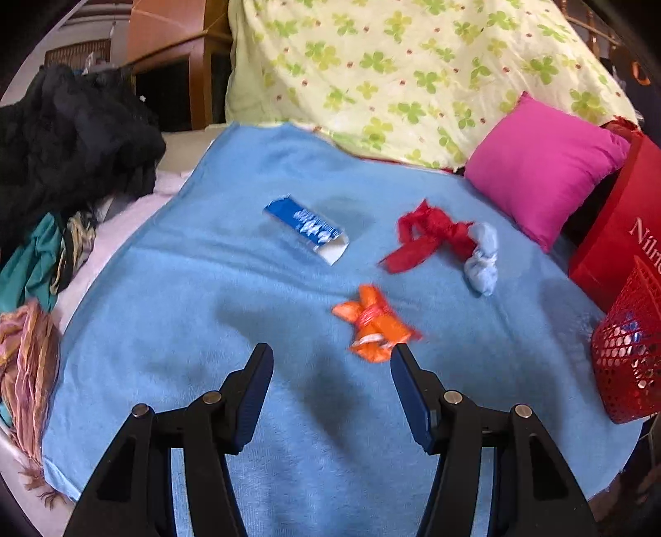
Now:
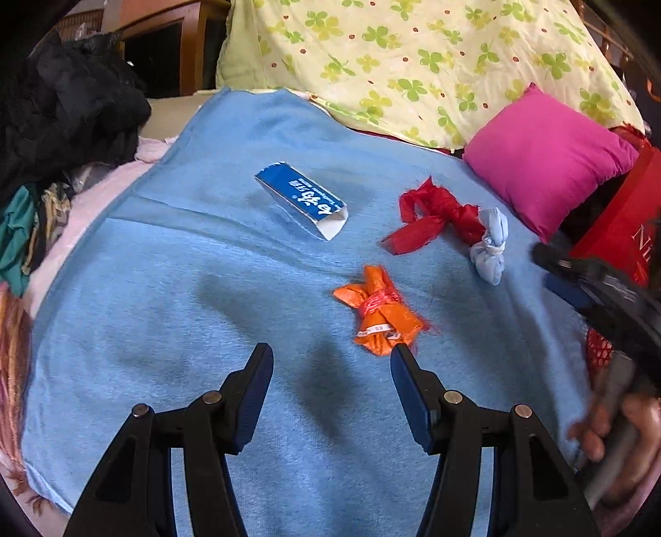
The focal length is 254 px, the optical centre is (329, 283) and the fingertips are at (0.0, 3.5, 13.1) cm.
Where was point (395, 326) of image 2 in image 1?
[386, 336]
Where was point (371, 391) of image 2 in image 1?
[366, 394]
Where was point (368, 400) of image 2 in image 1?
[364, 402]
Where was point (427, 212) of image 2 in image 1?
[424, 233]
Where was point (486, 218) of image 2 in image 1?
[476, 233]
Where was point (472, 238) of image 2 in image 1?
[465, 253]
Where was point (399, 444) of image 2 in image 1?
[397, 446]
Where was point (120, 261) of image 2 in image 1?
[144, 284]
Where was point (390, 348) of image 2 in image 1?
[383, 355]
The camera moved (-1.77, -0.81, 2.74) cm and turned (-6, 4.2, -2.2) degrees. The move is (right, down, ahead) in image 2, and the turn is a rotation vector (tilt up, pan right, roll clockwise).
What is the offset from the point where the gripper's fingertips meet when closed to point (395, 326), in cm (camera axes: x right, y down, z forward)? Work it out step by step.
Same point in image 1: (386, 336)
Lens distortion: small
Without the rotation = (386, 336) rotated by (6, -4.2, 2.2) degrees = (364, 310)
Shift in x = 364 - 395 = -31 px
Pixels from centre = 364 - 329 = 35 px
Depth = (focal length * move right - pixels from centre * move ahead) / shift = (254 * (-1.77) - 35 * 2.74) / (-31) = (-449.58 - 95.9) / (-31) = -545.48 / (-31) = 17.6 cm
Right of the camera ≈ 4.7 cm
Down from the camera ≈ 3.1 cm
From the fingertips = (right, down, depth) - fingertips = (4.7, 3.1, 17.6) - (0.0, 3.5, 13.1) = (4.7, -0.4, 4.5) cm
Between the fingers? no
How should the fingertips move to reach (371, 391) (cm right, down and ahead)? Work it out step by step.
Same point in image 1: (366, 394)
Lens distortion: small
Without the rotation = (366, 394) rotated by (6, -4.2, 2.2) degrees = (342, 364)
Shift in x = 342 - 371 = -29 px
Pixels from centre = 342 - 329 = 13 px
Depth = (focal length * move right - pixels from centre * move ahead) / shift = (254 * (-1.77) - 13 * 2.74) / (-29) = (-449.58 - 35.62) / (-29) = -485.2 / (-29) = 16.7 cm
Right of the camera ≈ 3.0 cm
Down from the camera ≈ 7.7 cm
From the fingertips = (right, down, depth) - fingertips = (3.0, 7.7, 16.7) - (0.0, 3.5, 13.1) = (3.0, 4.2, 3.6) cm
Between the fingers? no
